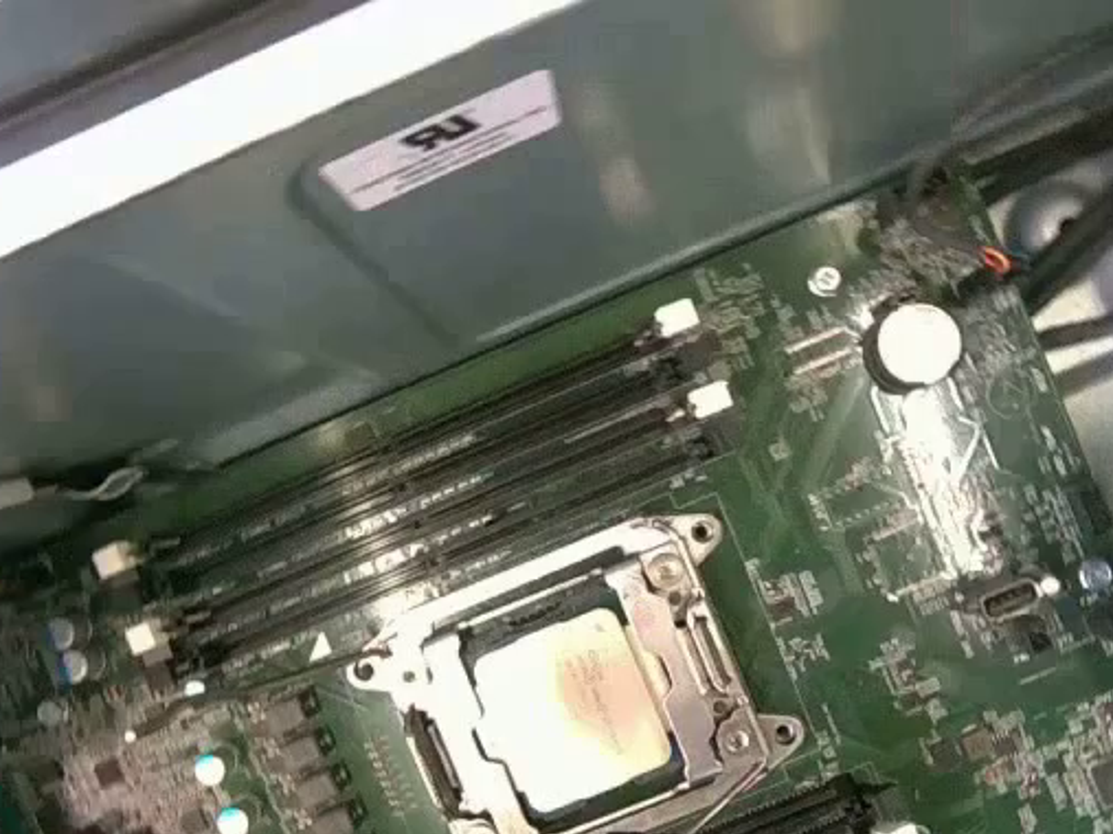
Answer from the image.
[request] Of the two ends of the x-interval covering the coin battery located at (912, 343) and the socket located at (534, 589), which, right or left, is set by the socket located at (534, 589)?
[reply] left
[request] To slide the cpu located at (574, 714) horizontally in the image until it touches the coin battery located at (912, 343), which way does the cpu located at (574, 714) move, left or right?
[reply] right
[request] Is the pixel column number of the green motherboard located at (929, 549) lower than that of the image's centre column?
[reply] no
